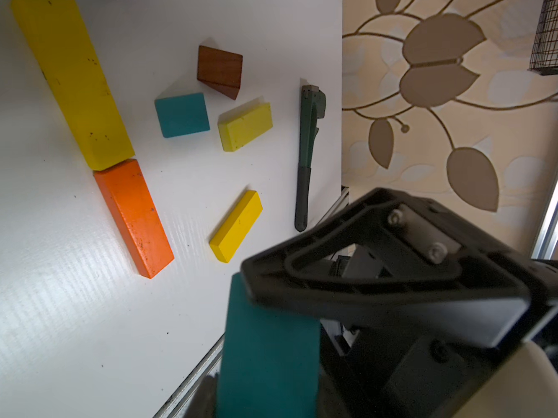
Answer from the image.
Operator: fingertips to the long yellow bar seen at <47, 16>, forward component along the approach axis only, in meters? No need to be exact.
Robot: 0.13 m
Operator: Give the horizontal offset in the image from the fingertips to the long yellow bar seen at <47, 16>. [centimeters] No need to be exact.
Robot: 12 cm to the left
